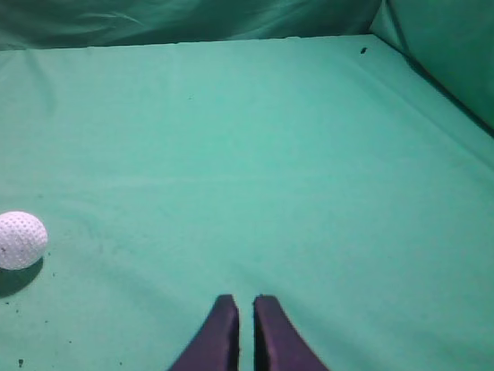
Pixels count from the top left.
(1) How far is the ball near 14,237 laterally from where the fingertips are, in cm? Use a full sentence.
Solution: To be in line with the ball near 14,237, the fingertips should slide 14.2 centimetres to the left.
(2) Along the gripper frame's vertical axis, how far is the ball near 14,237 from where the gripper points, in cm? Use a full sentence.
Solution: The TCP, moving up or down in the end effector's frame to center on the ball near 14,237, needs to go 6.6 centimetres down.
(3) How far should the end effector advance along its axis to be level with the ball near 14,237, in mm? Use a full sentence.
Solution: The forward distance from the fingertips along the gripper's pointing direction to the ball near 14,237 is 150 millimetres.
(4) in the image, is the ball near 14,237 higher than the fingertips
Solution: Yes.
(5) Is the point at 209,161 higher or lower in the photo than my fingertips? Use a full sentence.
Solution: In the photo, the point at 209,161 appears higher than the fingertips.
